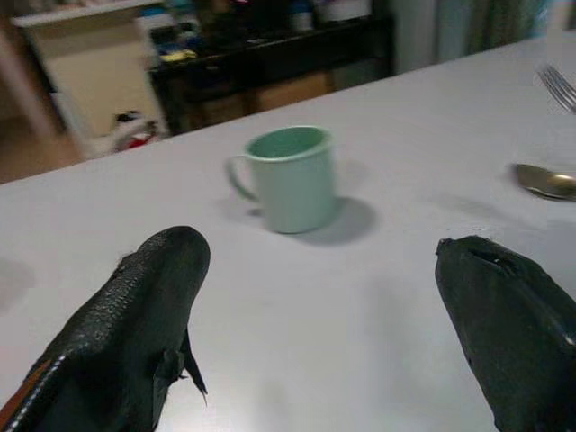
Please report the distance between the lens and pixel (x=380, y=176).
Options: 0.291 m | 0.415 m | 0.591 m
0.415 m
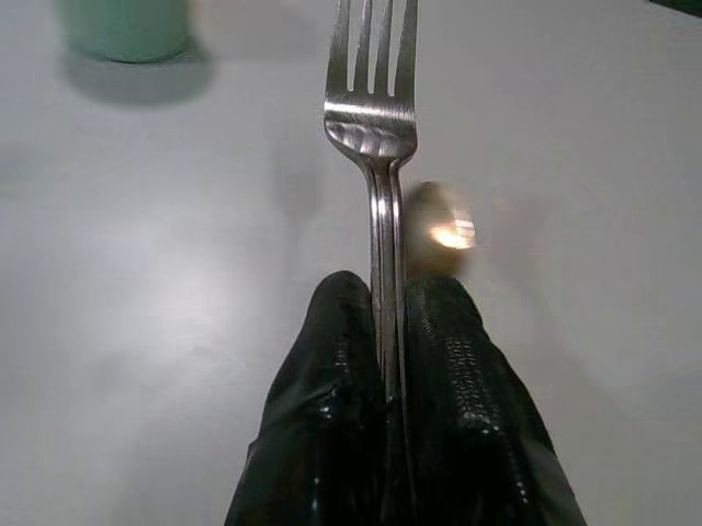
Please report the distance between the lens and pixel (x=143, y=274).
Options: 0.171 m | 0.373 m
0.171 m
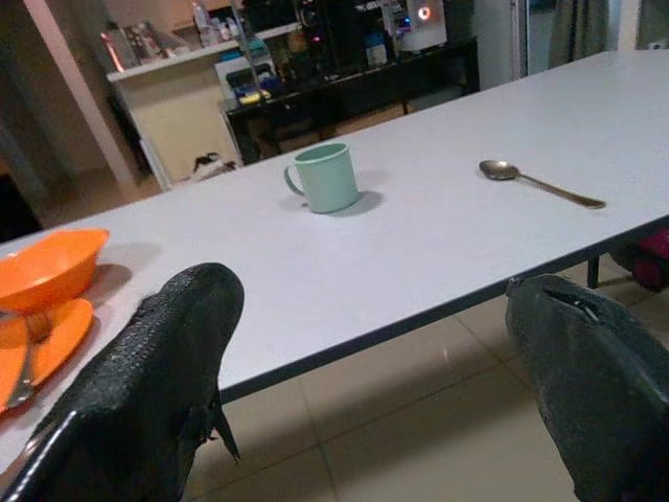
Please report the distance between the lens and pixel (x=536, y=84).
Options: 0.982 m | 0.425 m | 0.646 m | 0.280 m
0.982 m
